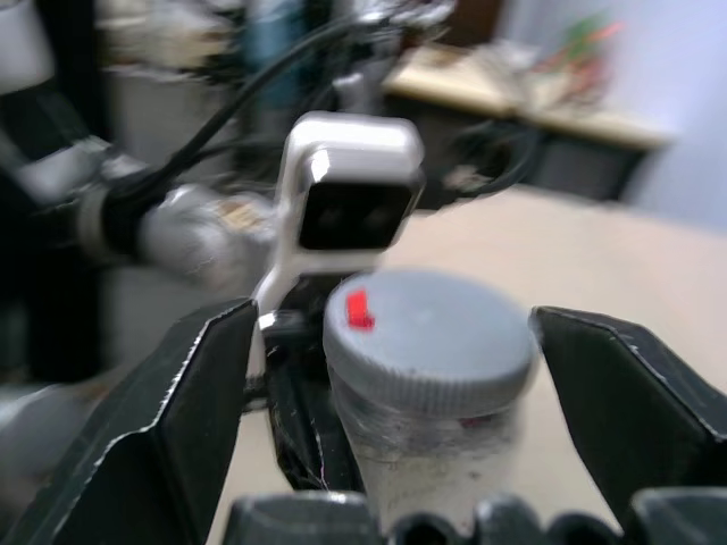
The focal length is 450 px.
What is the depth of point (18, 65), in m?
0.246
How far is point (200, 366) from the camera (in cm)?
6.9
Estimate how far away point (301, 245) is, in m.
0.167
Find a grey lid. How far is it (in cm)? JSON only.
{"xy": [448, 346], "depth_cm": 9.5}
